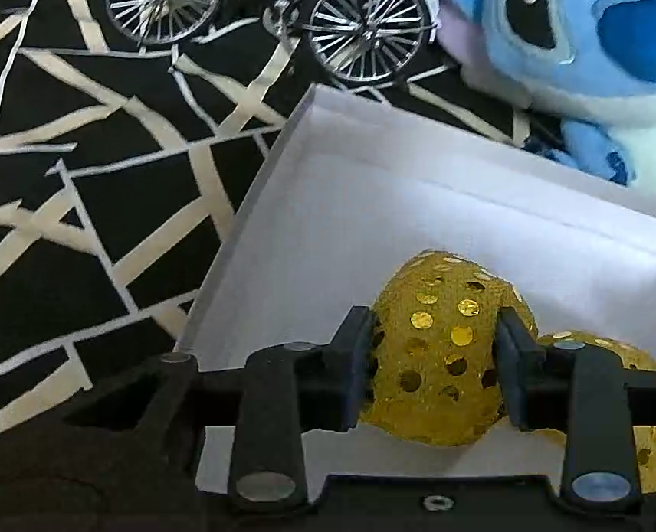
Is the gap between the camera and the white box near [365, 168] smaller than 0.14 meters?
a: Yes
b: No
b
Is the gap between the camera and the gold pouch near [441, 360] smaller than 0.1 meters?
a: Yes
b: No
b
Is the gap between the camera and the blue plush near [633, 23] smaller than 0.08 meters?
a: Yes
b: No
b
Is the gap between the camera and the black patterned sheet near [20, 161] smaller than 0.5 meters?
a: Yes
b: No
a
